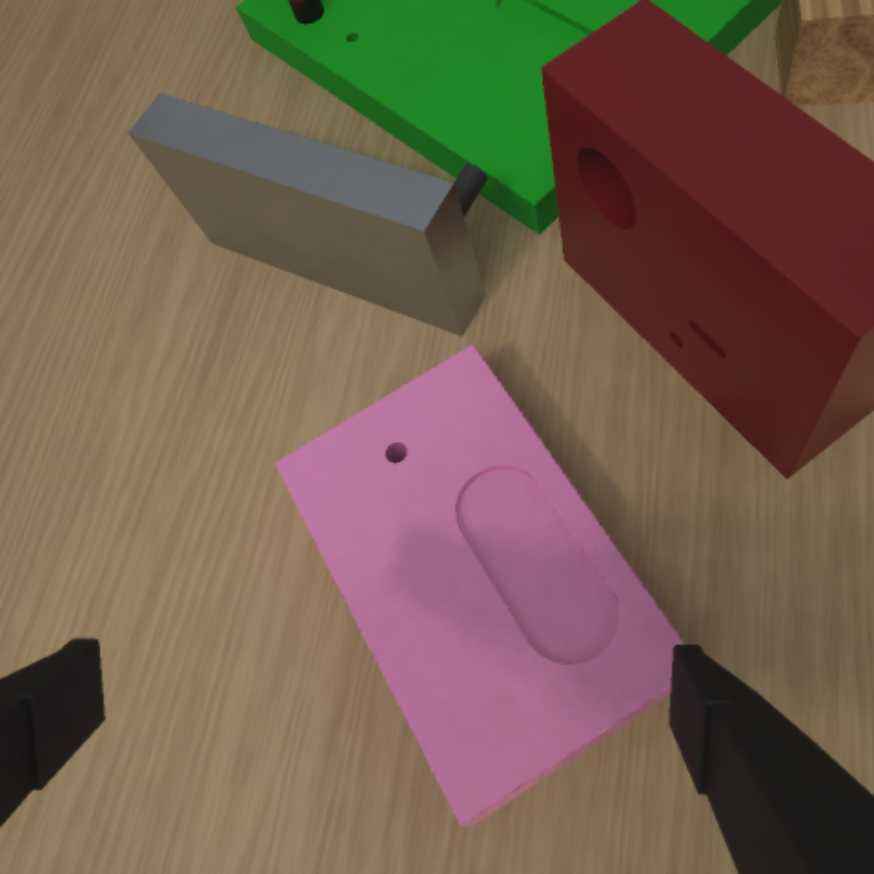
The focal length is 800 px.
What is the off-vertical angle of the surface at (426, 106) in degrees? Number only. 90
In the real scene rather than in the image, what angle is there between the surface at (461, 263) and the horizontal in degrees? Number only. 90
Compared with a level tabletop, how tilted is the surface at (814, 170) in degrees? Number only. 0
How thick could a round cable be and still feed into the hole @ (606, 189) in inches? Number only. 1
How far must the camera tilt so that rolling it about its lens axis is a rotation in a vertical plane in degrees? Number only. 63
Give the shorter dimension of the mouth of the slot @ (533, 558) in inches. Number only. 1
